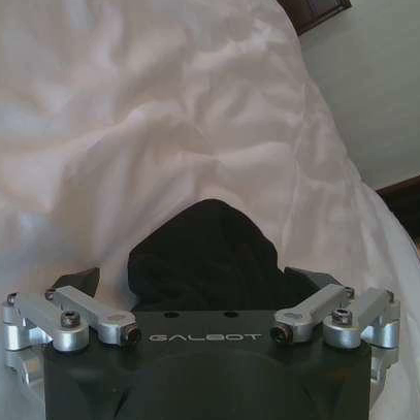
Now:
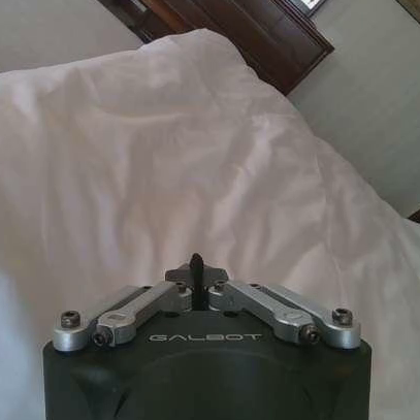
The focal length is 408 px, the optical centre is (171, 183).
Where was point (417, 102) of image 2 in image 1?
[408, 88]
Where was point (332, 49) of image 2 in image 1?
[349, 5]
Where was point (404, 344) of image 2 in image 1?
[335, 257]
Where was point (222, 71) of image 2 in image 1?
out of view
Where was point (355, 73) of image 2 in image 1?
[361, 41]
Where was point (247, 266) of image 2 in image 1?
[215, 116]
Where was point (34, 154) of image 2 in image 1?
out of view
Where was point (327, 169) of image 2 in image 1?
[311, 101]
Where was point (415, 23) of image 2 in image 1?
out of view
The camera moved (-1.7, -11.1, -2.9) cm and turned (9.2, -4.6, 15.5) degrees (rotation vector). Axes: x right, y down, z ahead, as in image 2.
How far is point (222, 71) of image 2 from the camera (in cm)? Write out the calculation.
Match in image 1: out of view, so can't triangulate
Depth ≈ 109.5 cm
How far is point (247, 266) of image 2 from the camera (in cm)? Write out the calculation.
Match in image 1: (215, 116)
Lens distortion: small
Corrected for the turn = (215, 116) rotated by (-9.2, 4.6, -15.5) degrees = (236, 167)
Parallax in y = 167 − 266 = -99 px
Pixels from centre = 167 − 183 = -16 px
Depth = (focal length × move down − pixels from centre × move ahead) ÷ parallax = (408 × (-11.1) − (-16) × (-2.9)) ÷ (-99) = (-4528.8 − 46.4) ÷ (-99) = -4575.2 ÷ (-99) = 46.2 cm
